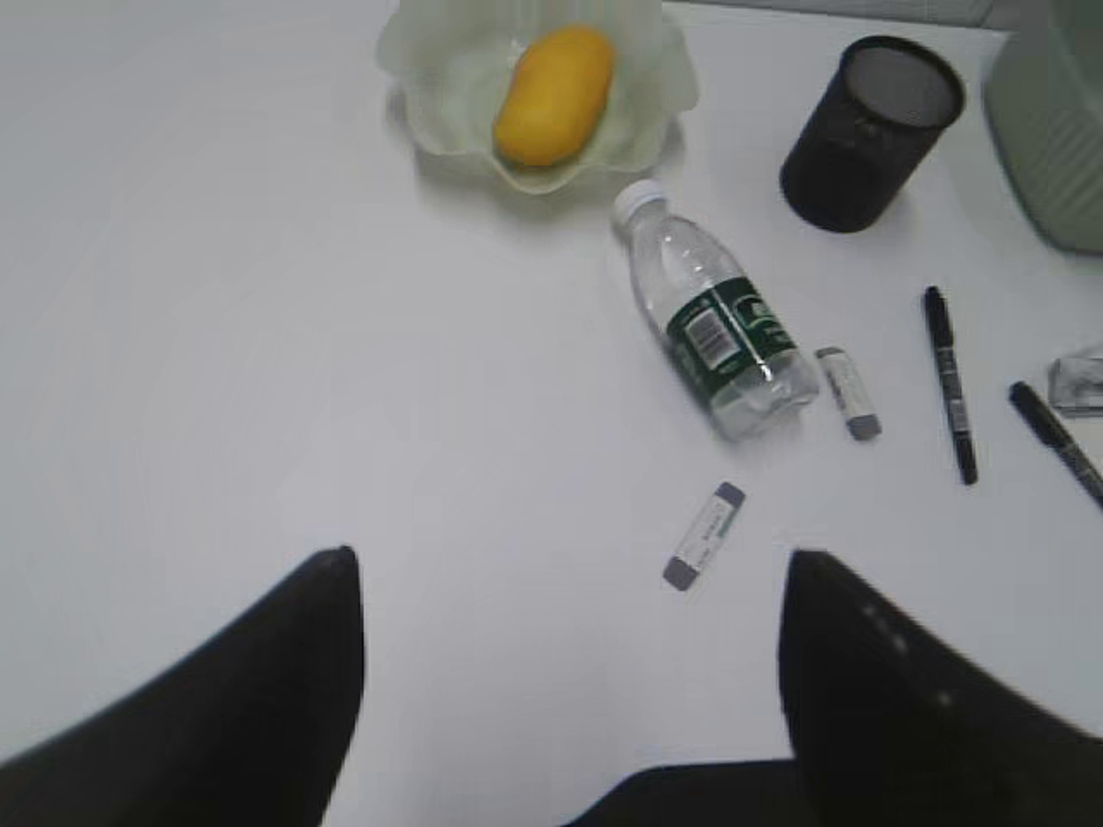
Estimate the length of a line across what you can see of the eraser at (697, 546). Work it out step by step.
Real size ≈ 6.7 cm
Endpoints: (671, 584), (738, 488)
Apparent size = √((738 - 671)² + (584 - 488)²) = 117 px
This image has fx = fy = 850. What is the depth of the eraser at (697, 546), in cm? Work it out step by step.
Distance from the camera = focal length · real size / apparent size = 850 · 6.7 / 117 = 48.7 cm
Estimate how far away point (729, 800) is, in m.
0.409
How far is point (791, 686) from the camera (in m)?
0.115
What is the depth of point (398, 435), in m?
0.476
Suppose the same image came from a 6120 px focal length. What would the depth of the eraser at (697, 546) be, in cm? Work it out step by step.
Distance from the camera = focal length · real size / apparent size = 6120 · 6.7 / 117 = 350.5 cm
